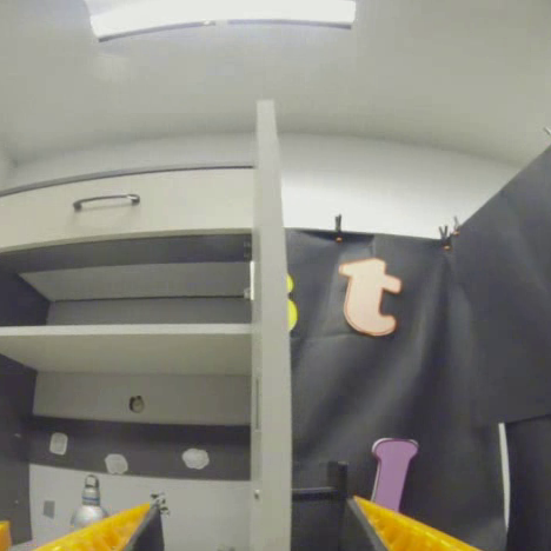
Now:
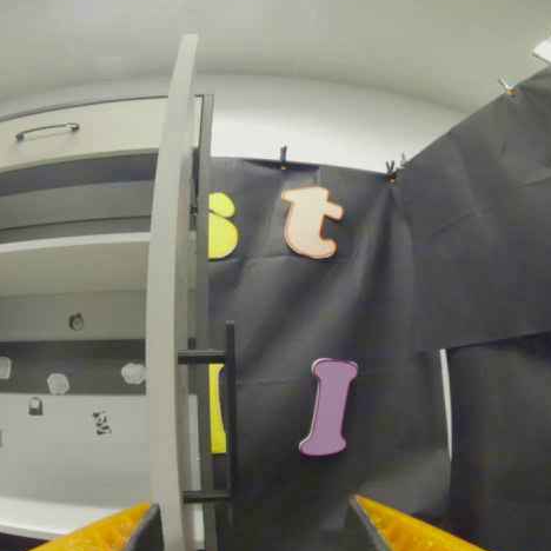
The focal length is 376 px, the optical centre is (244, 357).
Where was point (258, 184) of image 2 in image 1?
[315, 257]
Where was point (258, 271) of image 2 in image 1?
[318, 351]
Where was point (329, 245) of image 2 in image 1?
[388, 321]
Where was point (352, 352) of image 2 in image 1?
[413, 430]
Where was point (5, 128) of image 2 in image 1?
[61, 194]
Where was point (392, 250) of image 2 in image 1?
[450, 322]
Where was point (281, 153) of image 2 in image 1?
[336, 223]
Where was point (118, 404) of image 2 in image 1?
[178, 487]
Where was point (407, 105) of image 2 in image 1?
[460, 162]
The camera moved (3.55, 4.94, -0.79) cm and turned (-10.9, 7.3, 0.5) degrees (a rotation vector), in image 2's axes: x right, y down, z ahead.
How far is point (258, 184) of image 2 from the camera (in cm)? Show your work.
In image 1: (315, 257)
Lens distortion: too large to triangulate
Depth ~ 107.1 cm
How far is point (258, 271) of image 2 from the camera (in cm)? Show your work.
In image 1: (318, 351)
Lens distortion: too large to triangulate
Depth ~ 103.0 cm
